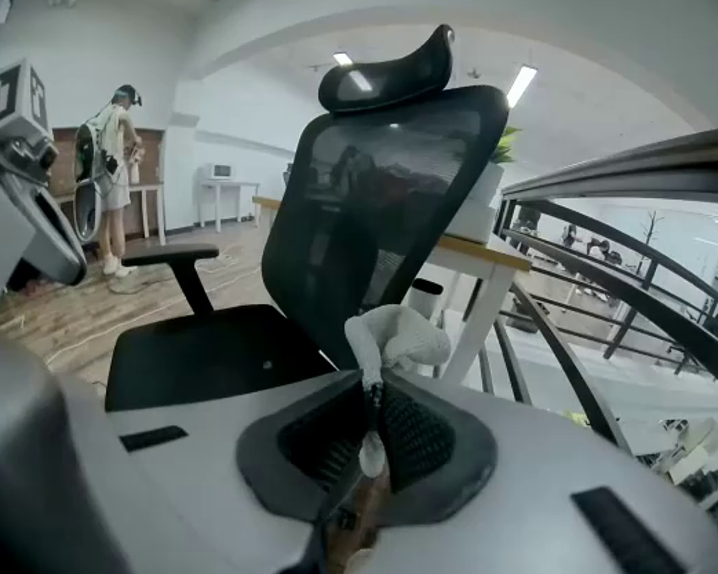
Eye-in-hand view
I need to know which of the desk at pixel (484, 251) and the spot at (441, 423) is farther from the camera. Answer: the desk at pixel (484, 251)
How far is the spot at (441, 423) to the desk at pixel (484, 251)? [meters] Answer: 0.415 m
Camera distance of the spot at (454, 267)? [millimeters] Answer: 440 mm
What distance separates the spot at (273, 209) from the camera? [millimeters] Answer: 620 mm
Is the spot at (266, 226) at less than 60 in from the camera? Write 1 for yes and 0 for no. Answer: 1
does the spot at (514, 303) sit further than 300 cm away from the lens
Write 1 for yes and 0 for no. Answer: 0
